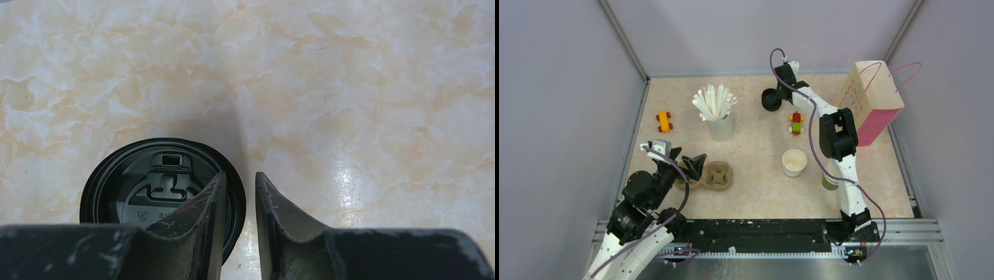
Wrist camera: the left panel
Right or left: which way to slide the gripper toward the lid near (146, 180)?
Left
